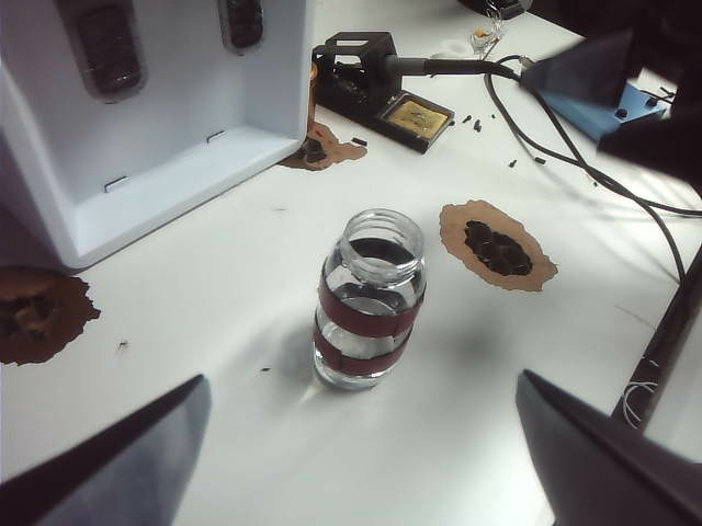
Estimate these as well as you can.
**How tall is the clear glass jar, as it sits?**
About 12.7cm.

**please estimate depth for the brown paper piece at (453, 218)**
About 46.1cm.

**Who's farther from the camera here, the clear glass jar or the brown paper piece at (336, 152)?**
The brown paper piece.

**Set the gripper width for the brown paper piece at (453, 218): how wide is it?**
About 11.1cm.

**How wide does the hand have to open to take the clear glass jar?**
About 5.6cm.

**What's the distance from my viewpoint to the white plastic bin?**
About 38.1cm.

